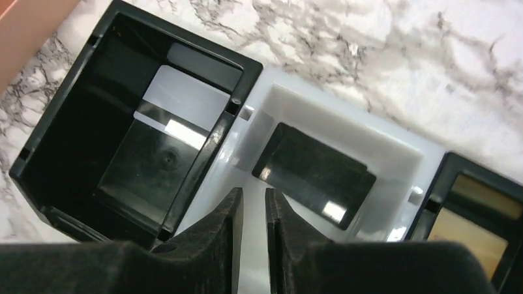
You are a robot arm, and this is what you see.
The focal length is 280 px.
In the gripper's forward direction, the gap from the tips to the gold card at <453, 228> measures 0.017m.
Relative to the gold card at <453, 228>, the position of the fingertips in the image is higher.
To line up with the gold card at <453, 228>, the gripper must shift right.
